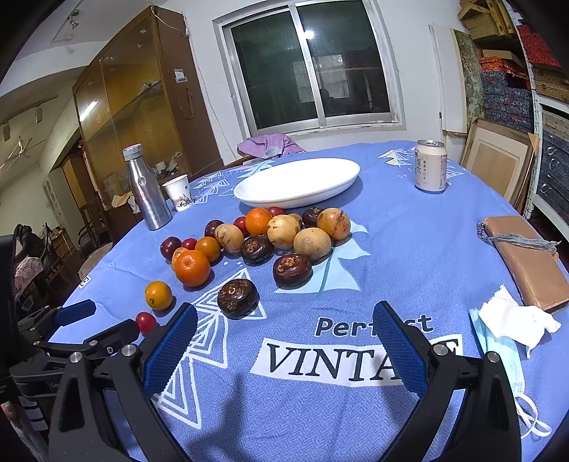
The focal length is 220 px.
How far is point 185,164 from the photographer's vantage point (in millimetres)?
1247

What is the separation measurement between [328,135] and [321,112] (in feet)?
0.652

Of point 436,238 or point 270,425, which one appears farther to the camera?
point 436,238

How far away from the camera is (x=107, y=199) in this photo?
5.122ft

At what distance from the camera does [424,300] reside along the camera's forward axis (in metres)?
0.170

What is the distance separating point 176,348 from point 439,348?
110 mm

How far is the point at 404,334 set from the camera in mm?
76

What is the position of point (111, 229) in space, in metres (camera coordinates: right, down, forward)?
(-1.536, -0.114, 1.481)

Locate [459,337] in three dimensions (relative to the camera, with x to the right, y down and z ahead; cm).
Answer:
(14.1, 7.8, 12.4)

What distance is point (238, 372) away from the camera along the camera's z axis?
0.502 feet

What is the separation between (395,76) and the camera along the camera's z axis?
101.9 cm

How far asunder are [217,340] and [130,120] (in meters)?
1.714

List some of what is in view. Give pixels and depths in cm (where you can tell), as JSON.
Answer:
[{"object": "drink can", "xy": [431, 165], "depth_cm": 30.3}, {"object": "white oval plate", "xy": [296, 183], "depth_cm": 47.4}, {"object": "face mask", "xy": [511, 360]}, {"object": "brown box", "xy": [526, 262]}, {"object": "crumpled tissue", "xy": [515, 320]}, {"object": "dark brown fruit", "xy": [238, 299], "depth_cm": 20.7}]

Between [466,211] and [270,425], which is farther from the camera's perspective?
[466,211]

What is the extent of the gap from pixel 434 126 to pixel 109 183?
2684 millimetres

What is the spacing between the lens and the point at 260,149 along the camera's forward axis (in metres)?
1.249

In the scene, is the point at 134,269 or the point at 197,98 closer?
the point at 134,269

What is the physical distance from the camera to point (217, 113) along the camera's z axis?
1392 millimetres
